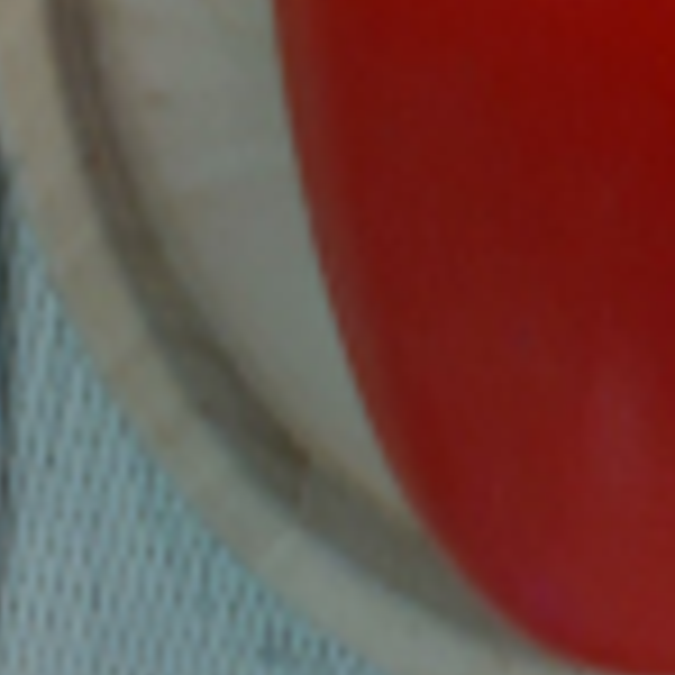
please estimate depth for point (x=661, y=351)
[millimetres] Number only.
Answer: 77
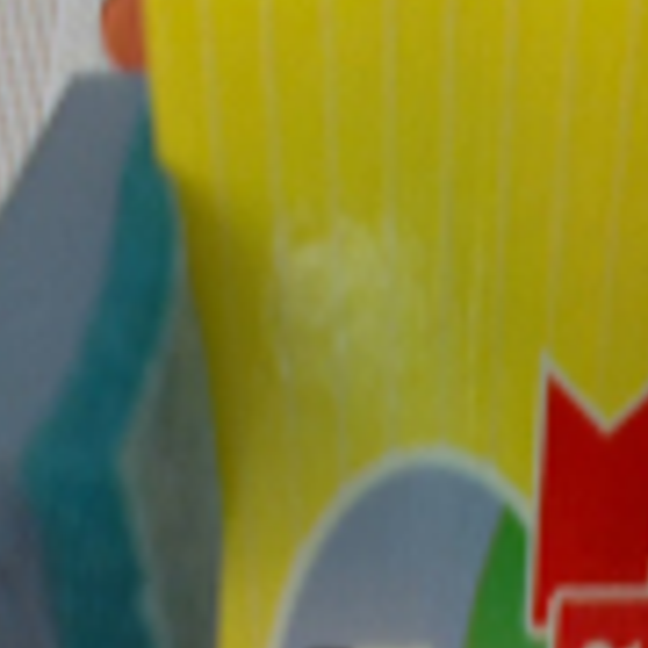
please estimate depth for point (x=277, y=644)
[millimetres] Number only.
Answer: 84
